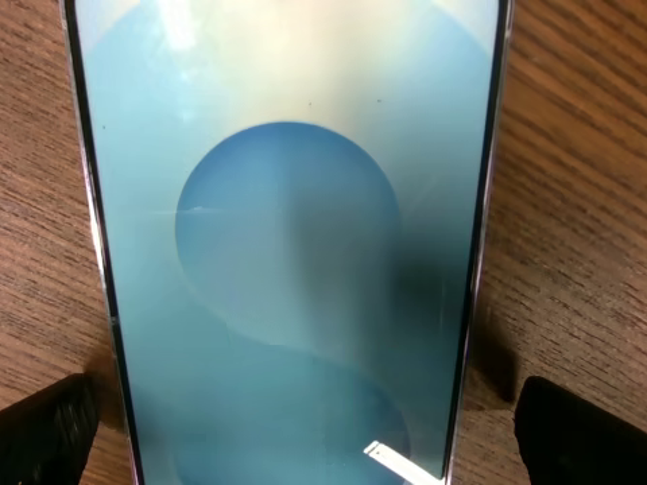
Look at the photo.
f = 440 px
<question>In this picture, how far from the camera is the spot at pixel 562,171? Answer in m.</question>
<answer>0.086 metres</answer>
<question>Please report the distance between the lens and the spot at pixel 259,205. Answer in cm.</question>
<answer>8.3 centimetres</answer>
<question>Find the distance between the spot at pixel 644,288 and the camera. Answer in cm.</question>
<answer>9.5 centimetres</answer>
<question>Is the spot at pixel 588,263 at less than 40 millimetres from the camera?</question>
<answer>nope</answer>
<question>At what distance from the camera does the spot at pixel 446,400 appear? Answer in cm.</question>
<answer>10.0 centimetres</answer>
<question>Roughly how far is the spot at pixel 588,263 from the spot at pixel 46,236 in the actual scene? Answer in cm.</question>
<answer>11.1 centimetres</answer>
